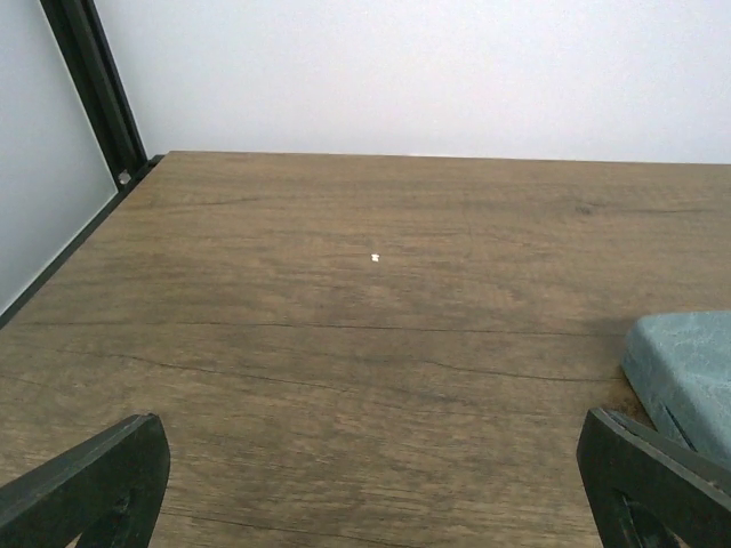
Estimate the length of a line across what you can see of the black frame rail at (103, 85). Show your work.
True size ≈ 3.7 cm
Edges: (80, 95), (119, 79)
Apparent size = √((119 - 80)² + (95 - 79)²) = 42 px
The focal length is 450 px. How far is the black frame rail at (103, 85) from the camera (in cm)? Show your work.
Distance = focal length · true size / apparent size = 450 · 3.7 / 42 = 39.6 cm
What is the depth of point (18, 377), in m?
0.232
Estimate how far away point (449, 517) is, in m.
0.178
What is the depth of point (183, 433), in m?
0.207
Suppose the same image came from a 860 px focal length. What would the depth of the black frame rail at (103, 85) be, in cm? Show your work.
Distance = focal length · true size / apparent size = 860 · 3.7 / 42 = 75.8 cm
